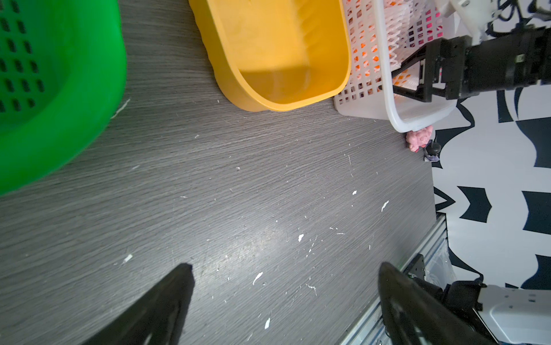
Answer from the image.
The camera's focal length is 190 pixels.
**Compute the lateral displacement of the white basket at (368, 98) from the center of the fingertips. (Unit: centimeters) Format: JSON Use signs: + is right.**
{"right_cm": 11}

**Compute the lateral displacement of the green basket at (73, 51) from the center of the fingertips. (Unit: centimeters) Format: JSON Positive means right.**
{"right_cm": -8}

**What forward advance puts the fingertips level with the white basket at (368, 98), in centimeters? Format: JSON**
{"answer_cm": 19}

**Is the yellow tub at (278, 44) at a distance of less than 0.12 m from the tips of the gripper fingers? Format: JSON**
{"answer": false}

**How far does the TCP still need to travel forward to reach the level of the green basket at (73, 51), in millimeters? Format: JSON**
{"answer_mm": 27}

